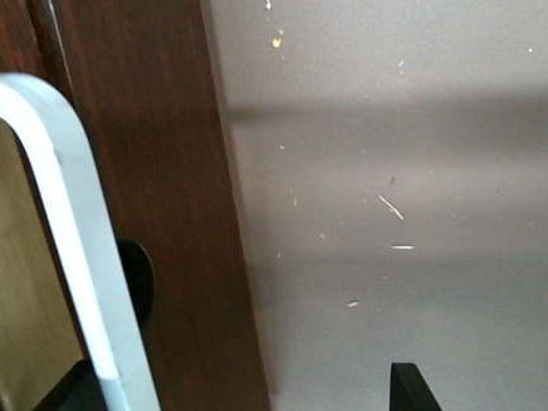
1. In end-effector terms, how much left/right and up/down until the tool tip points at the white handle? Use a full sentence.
Getting the TCP in line with the white handle takes 1.6 in left and 3.2 in up.
